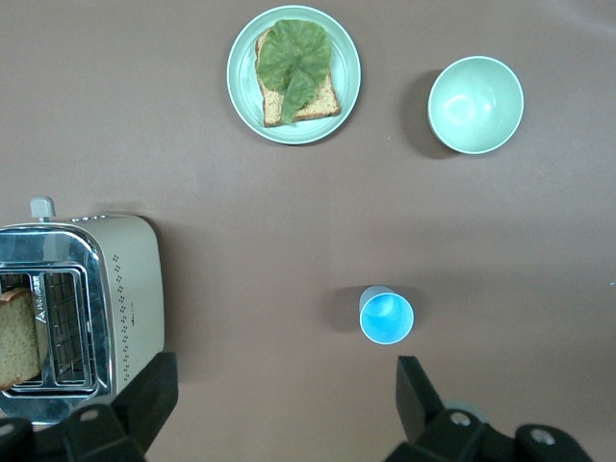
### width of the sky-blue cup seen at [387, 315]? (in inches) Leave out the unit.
3.3

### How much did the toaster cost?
I can't tell the toaster's price from the photo.

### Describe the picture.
A grey-brown surface holds a toaster with a slice of bread in it, a plate with bread and a green leaf, a mint-green bowl and a small blue cup, with black gripper parts at the bottom edge.

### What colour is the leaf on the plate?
The leaf is green.

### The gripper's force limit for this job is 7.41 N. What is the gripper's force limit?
7.41 N

